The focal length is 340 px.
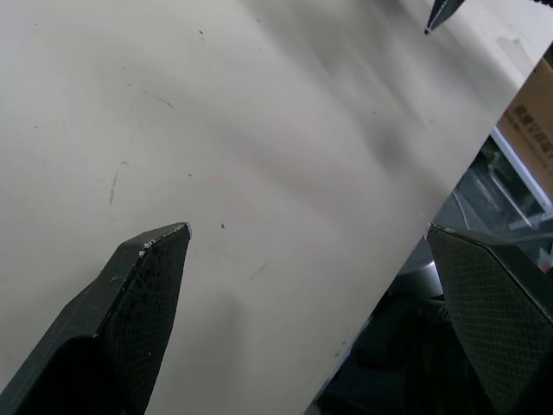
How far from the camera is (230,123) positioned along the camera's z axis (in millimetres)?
137

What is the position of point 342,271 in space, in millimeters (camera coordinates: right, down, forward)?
(26, 26, 139)

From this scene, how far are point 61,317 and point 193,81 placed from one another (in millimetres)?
103

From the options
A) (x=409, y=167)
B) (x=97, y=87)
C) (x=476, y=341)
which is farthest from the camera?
(x=409, y=167)

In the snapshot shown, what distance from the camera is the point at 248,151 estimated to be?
13.7cm

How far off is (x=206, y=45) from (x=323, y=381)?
0.467ft

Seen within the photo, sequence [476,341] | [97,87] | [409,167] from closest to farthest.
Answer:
[476,341], [97,87], [409,167]

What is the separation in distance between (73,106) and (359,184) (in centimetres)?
12.0

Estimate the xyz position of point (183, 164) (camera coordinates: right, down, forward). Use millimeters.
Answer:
(-34, -15, 121)

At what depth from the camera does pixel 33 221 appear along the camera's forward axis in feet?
0.30

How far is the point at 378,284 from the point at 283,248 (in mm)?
47

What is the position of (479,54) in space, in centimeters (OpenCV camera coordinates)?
(18.5, -14.2, 31.0)

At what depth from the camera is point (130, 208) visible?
10.7 centimetres

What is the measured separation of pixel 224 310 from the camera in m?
0.11

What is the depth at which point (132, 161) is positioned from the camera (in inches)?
4.42

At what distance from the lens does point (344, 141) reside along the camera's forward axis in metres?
0.17

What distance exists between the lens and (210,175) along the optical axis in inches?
4.91

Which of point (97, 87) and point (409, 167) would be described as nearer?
point (97, 87)

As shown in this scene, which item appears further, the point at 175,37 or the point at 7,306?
the point at 175,37

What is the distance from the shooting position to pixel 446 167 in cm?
20.7

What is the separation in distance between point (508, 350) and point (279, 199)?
90mm

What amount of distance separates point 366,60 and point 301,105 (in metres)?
0.07

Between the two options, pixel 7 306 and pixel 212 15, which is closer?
pixel 7 306
